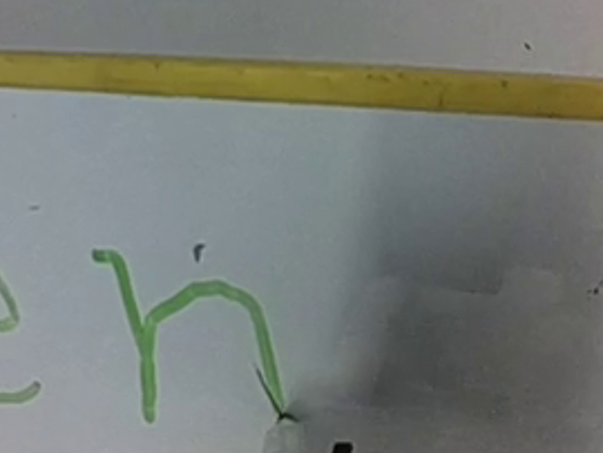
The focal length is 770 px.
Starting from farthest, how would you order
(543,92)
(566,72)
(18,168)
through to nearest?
(566,72), (18,168), (543,92)

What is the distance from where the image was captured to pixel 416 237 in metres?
0.128

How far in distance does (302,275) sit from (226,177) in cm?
2.2

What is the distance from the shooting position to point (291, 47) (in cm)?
42.1

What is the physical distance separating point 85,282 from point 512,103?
0.277 ft

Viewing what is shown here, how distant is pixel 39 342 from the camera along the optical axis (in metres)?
0.153

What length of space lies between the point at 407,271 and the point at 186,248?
39 millimetres

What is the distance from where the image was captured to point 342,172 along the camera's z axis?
125 mm

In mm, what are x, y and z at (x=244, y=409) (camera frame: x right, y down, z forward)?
(-11, 37, 151)

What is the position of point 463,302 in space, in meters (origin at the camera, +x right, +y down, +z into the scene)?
(0.028, 0.014, 0.132)

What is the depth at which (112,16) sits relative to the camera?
0.450m

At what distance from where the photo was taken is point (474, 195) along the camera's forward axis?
123 mm

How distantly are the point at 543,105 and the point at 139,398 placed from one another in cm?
9.8

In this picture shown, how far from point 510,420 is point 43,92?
0.105 meters

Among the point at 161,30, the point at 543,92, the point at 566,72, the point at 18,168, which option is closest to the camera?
the point at 543,92

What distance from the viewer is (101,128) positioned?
12.8 cm

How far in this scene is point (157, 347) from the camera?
0.484 ft

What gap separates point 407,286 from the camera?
13.2cm

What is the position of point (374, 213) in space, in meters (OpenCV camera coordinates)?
(0.012, -0.002, 0.127)

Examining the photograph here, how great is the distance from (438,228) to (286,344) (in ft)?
0.120

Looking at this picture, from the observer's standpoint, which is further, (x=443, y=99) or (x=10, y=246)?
(x=10, y=246)

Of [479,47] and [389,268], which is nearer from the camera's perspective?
[389,268]

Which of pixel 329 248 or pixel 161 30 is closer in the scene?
pixel 329 248
